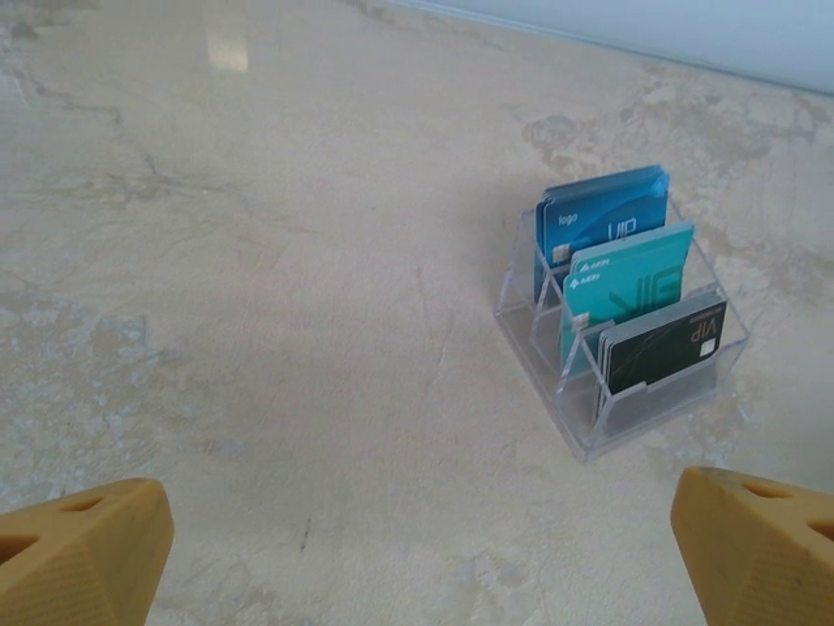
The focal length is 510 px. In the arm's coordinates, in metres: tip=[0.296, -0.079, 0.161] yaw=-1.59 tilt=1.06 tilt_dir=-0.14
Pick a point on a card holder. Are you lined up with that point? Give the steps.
Card holder: pixel (568, 385)
Where the gripper would land if it went straight down: (338, 579)
Offset right in the picture: about 0.114 m
Offset up in the picture: about 0.096 m
Picture right, in the arm's axes = (cos(yaw), sin(yaw)) = (cos(-1.59), sin(-1.59)) = (-0.019, -1.000)
Picture up, in the arm's axes = (-sin(yaw), cos(yaw)) = (1.000, -0.019)
Move = offset right * picture right + offset up * picture up = 0.114 * (-0.019, -1.000) + 0.096 * (1.000, -0.019) = (0.094, -0.116) m
Goal = tip + move = (0.296, -0.079) + (0.094, -0.116) = (0.390, -0.195) m
Length of the move = sqrt(0.094^2 + (-0.116)^2) = 0.149 m
Lined up (within 0.02 m)? 0.149 >= 0.02, so no
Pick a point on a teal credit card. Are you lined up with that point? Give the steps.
Teal credit card: pixel (641, 281)
Where the gripper would land if it went straight down: (338, 579)
Offset right in the picture: about 0.143 m
Offset up in the picture: about 0.140 m
Picture right, in the arm's axes = (cos(yaw), sin(yaw)) = (cos(-1.59), sin(-1.59)) = (-0.019, -1.000)
Picture up, in the arm's axes = (-sin(yaw), cos(yaw)) = (1.000, -0.019)
Move = offset right * picture right + offset up * picture up = 0.143 * (-0.019, -1.000) + 0.140 * (1.000, -0.019) = (0.137, -0.146) m
Goal = tip + move = (0.296, -0.079) + (0.137, -0.146) = (0.433, -0.225) m
Length of the move = sqrt(0.137^2 + (-0.146)^2) = 0.200 m
Lined up (within 0.02 m)? 0.200 >= 0.02, so no
